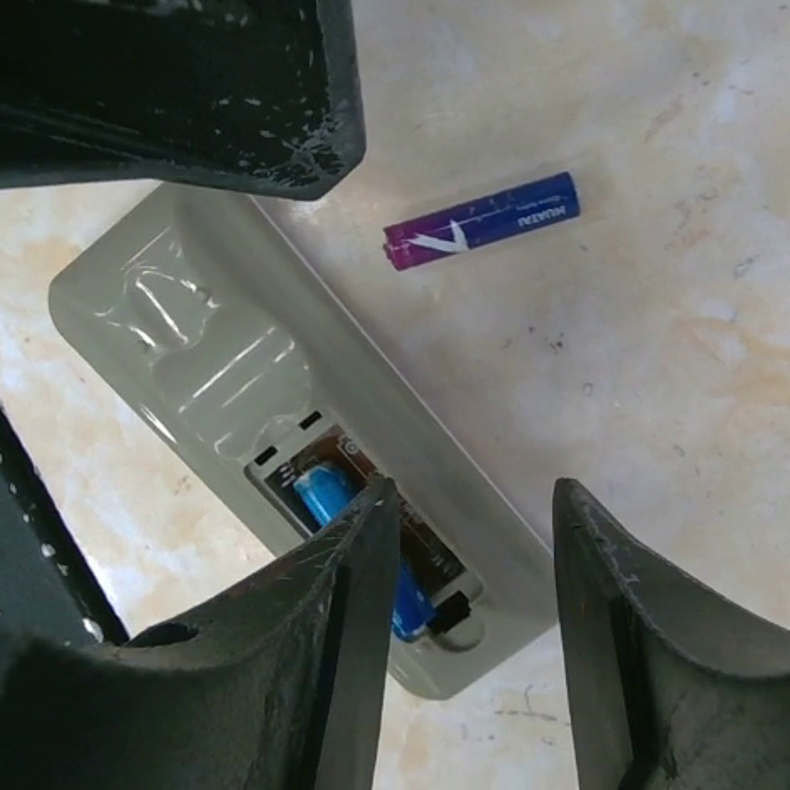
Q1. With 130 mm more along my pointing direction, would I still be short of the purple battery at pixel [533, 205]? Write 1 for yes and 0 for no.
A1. 0

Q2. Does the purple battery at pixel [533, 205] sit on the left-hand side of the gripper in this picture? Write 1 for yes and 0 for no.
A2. 0

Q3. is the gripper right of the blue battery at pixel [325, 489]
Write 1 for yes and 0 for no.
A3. 1

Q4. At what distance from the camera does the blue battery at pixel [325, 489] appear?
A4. Around 157 mm.

